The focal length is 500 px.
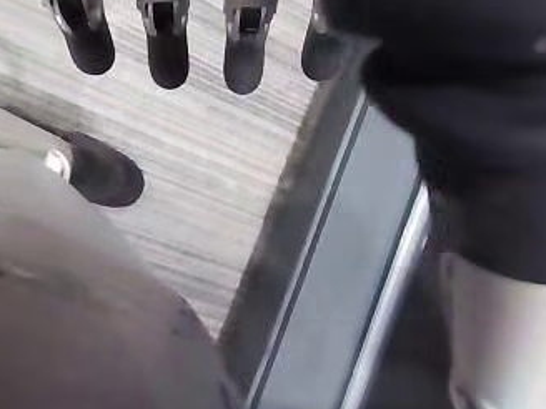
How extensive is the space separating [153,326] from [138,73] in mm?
469

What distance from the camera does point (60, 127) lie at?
0.506 metres

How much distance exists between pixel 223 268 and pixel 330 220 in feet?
0.518

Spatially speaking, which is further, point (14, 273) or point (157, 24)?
point (157, 24)

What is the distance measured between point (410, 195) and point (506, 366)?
0.480 m

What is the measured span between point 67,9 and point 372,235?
433 mm

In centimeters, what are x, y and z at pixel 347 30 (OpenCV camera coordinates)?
(1.1, -2.7, 7.9)

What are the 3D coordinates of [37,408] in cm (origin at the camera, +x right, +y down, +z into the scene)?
(-3.3, 2.9, 6.9)

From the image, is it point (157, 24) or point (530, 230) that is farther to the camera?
point (157, 24)

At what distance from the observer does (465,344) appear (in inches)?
3.41

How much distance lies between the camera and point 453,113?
6.4 cm

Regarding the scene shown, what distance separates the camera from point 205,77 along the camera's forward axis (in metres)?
0.567

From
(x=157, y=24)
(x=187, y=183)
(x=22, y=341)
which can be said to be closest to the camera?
(x=22, y=341)

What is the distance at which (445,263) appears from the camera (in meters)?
0.083

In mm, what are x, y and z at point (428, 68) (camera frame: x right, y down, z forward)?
(19, -17, 64)

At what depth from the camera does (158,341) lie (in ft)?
0.348

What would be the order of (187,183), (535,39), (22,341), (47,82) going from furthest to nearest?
(187,183), (47,82), (22,341), (535,39)

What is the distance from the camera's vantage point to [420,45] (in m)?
0.063

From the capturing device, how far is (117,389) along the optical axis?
81mm

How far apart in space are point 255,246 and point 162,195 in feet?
0.436

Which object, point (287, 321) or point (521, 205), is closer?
point (521, 205)

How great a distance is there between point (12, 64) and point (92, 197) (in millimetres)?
154

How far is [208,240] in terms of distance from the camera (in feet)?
1.930
